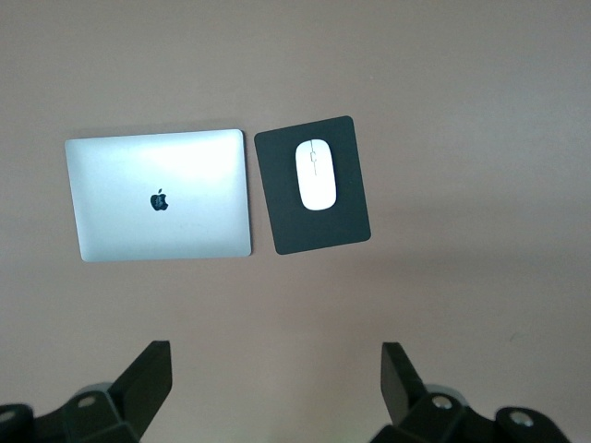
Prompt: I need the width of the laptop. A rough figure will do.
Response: around 21 cm

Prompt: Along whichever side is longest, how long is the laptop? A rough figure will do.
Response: around 30 cm

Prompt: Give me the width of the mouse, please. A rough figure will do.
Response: around 6 cm

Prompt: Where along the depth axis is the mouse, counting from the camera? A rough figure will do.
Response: around 58 cm

